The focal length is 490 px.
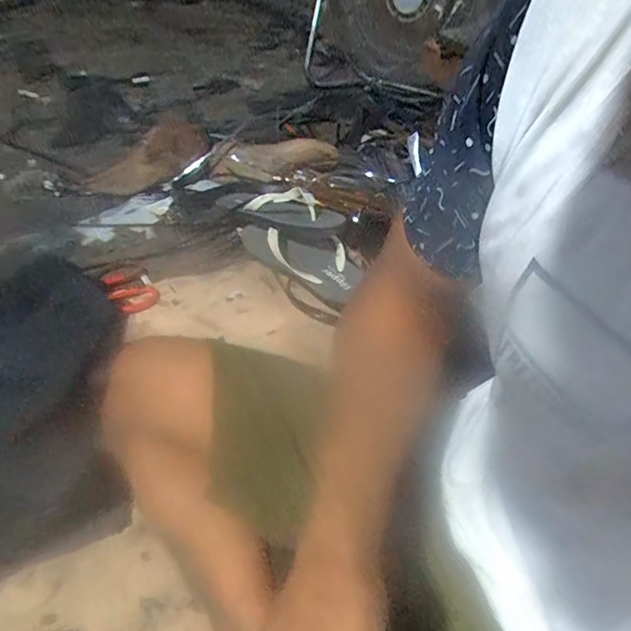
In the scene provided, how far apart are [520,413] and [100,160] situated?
0.861 metres

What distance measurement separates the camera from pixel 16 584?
18.12 inches

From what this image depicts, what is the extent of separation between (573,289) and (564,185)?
0.151 ft

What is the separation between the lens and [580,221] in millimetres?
209

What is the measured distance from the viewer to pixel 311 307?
73.2 cm

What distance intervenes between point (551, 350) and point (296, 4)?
151.8cm

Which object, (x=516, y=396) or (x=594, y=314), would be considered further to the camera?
(x=516, y=396)

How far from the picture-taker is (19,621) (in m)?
0.443

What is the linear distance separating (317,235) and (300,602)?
59.5cm

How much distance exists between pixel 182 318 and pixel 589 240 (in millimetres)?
578

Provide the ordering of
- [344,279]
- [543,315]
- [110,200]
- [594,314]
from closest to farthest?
[594,314]
[543,315]
[344,279]
[110,200]

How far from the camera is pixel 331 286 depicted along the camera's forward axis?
2.427 ft

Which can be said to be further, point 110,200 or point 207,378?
point 110,200

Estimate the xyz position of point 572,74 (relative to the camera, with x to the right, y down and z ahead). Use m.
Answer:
(0.111, -0.104, 0.211)

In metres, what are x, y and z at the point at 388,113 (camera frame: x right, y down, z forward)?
(0.164, -0.457, 1.110)

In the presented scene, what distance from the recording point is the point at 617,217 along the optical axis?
19.5 cm

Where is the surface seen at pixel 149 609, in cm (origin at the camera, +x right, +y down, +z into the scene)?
(-15.5, 27.4, 45.8)

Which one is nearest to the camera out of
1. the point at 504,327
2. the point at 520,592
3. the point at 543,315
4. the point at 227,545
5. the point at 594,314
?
the point at 594,314

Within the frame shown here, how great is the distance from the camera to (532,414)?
248 mm

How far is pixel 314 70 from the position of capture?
3.892 ft

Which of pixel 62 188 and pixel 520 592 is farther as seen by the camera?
pixel 62 188

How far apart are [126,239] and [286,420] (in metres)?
0.513

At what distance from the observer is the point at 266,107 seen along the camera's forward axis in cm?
105.6
